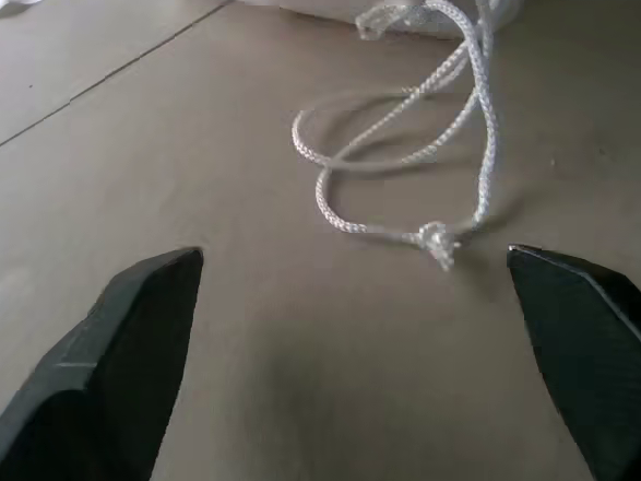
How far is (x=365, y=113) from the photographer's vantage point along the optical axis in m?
0.15

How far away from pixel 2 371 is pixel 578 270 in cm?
13.3

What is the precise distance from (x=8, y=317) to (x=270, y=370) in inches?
3.11

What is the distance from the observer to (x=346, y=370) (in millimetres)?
98

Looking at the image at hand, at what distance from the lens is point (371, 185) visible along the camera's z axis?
0.13 metres

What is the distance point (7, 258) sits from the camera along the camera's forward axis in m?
0.13

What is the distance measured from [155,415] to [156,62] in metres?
0.17

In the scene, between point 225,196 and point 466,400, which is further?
point 225,196

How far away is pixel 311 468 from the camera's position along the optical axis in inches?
3.39

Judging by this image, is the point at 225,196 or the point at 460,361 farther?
the point at 225,196

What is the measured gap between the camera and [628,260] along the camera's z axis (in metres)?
0.10

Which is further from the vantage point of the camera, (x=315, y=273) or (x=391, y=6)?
(x=391, y=6)

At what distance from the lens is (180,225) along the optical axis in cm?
13.2

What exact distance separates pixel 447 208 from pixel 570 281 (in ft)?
0.16

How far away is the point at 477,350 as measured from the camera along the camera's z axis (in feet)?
0.31

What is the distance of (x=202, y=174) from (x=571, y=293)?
0.11 meters

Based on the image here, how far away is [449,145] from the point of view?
0.442 ft

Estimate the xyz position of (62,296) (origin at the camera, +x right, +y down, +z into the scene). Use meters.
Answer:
(-0.073, 0.016, 0.121)

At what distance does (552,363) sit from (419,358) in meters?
0.03

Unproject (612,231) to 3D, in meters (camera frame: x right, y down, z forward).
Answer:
(0.073, -0.002, 0.108)

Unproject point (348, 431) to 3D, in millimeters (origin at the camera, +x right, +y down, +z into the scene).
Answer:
(6, 40, 90)
